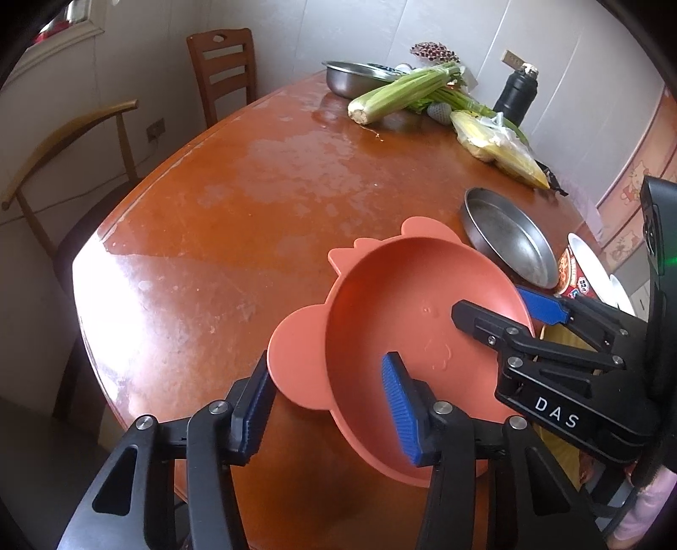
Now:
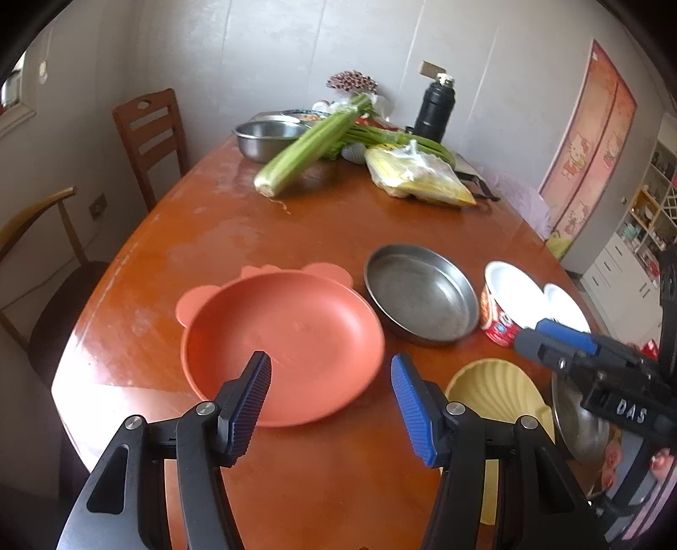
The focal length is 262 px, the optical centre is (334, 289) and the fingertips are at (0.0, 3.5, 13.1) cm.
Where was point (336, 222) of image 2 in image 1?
[426, 160]
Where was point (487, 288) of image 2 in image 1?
[568, 252]
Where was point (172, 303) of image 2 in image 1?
[252, 183]
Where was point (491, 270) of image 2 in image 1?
[572, 238]
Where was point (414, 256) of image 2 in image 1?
[500, 209]
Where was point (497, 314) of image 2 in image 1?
[576, 279]
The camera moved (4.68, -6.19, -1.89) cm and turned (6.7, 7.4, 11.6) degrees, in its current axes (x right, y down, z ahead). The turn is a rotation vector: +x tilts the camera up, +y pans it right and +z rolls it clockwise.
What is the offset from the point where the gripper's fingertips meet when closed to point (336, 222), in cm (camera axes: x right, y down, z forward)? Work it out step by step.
Match in image 1: (426, 160)
Lens distortion: too large to triangulate
Depth ≈ 35.7 cm
Right of the camera ≈ 0.4 cm
Down from the camera ≈ -9.4 cm
Offset = (right, down, depth) - fingertips = (0.4, -9.4, 35.7) - (0.0, 3.5, 13.1) = (0.4, -12.9, 22.6) cm
Between the fingers? no
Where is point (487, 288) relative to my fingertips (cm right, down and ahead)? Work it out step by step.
Match in image 1: (568, 252)
Lens distortion: too large to triangulate
Depth ≈ 25.4 cm
Right of the camera ≈ 16.9 cm
Down from the camera ≈ -0.1 cm
Offset = (right, down, depth) - fingertips = (16.9, -0.1, 25.4) - (0.0, 3.5, 13.1) = (16.9, -3.6, 12.3) cm
Between the fingers? no
